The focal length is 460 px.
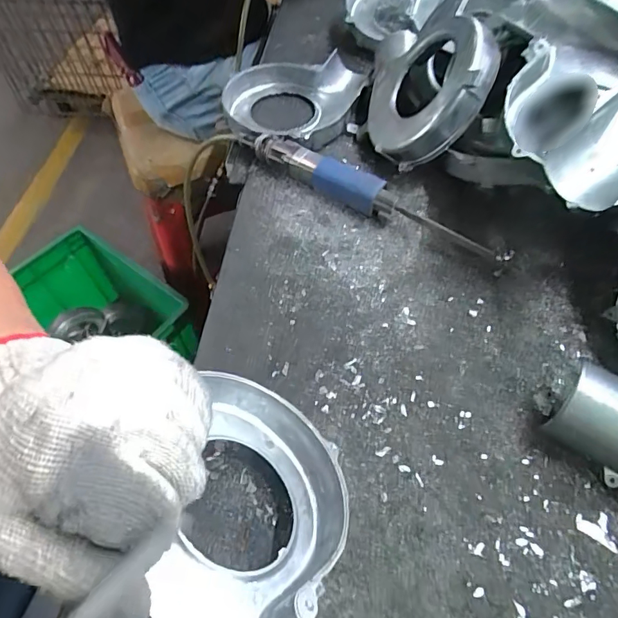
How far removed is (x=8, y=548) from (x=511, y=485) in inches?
11.47

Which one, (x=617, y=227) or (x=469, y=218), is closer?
(x=617, y=227)

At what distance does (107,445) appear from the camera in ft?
0.59

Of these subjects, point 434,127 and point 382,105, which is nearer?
point 434,127

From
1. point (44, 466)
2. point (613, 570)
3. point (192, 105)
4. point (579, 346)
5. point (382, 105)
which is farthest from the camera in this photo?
point (192, 105)

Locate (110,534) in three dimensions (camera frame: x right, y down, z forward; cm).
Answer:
(-7.5, 8.5, 17.4)

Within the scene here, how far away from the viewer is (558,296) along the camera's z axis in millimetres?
394

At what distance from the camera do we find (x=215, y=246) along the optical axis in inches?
48.26

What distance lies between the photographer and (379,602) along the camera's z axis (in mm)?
282

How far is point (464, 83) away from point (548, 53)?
73mm

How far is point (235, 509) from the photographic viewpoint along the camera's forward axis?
12.39 inches

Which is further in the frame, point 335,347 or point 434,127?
point 434,127

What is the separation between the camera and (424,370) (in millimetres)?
364

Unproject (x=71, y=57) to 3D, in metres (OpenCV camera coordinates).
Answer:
(-0.834, -0.882, 1.594)

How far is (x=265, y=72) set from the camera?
578mm

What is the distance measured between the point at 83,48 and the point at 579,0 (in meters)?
1.67

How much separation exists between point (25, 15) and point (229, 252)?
1664 millimetres

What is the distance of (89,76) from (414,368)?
5.804ft

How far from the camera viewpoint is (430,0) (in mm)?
561

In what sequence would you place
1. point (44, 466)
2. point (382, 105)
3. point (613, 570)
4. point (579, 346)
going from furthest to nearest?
point (382, 105), point (579, 346), point (613, 570), point (44, 466)

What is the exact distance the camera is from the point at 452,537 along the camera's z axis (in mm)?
299

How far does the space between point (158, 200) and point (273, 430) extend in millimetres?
758

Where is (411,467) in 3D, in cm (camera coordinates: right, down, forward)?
(7.3, 11.2, 32.3)
